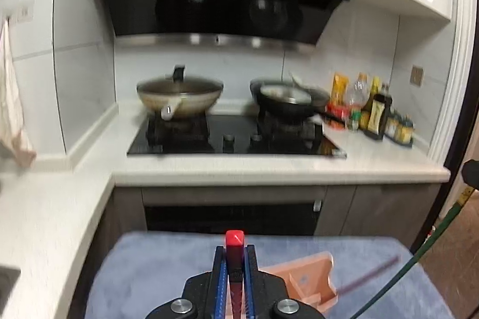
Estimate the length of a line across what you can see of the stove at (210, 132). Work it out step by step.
Physical span ≈ 71.5 cm
Edge pixels: (137, 132), (323, 134)
Span in the image = sqrt((323 - 137)^2 + (134 - 132)^2) = 186 px
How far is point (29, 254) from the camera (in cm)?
42.0
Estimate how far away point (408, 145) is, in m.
1.129
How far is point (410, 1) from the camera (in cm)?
74.1
